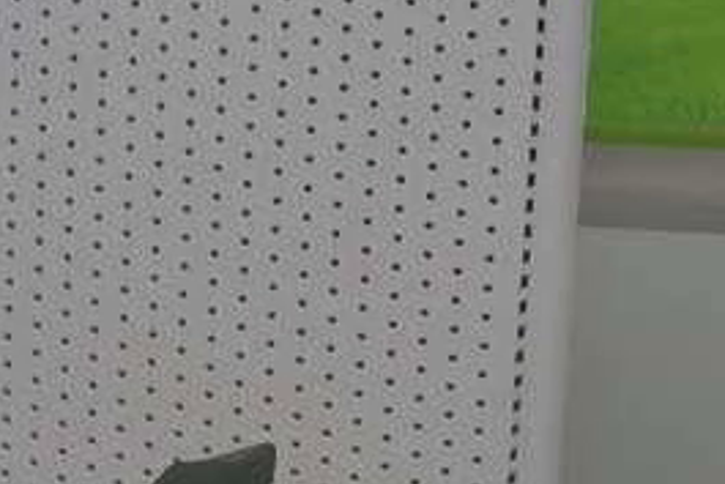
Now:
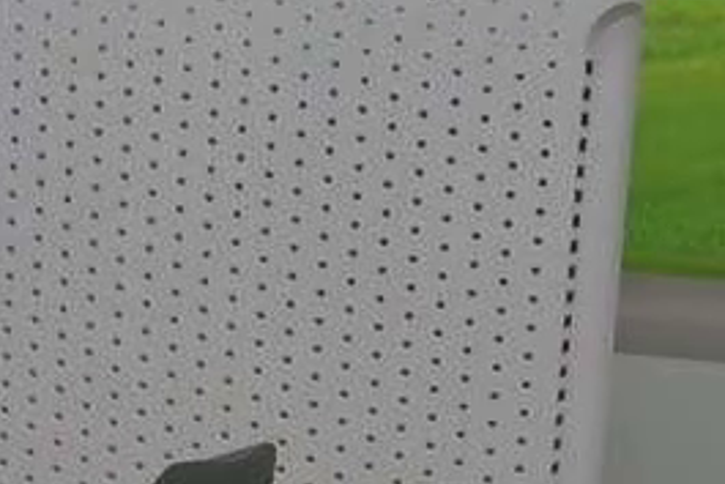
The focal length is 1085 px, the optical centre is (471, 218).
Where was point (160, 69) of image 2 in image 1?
out of view
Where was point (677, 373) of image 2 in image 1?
[643, 244]
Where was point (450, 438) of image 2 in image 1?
[419, 202]
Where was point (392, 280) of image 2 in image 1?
[357, 38]
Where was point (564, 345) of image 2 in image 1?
[535, 102]
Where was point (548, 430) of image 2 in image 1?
[520, 189]
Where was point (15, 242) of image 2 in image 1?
out of view
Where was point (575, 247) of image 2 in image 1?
[544, 0]
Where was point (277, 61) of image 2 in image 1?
out of view
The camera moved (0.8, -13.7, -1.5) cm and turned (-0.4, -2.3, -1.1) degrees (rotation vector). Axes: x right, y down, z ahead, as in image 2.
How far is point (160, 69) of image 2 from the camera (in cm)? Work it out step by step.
In image 1: out of view, so can't triangulate
Depth ~ 60.9 cm
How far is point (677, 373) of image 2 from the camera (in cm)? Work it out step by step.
In image 1: (643, 244)
Lens distortion: small
Corrected for the turn = (643, 244) rotated by (0.4, 2.3, 1.1) degrees = (687, 240)
Disparity in y = 240 - 373 = -133 px
Pixels from centre = 240 - 218 = 22 px
Depth = (focal length * move down - pixels from centre * move ahead) / disparity = (1085 * (-13.7) - 22 * (-1.5)) / (-133) = (-14864.5 - (-33)) / (-133) = -14831.5 / (-133) = 111.5 cm
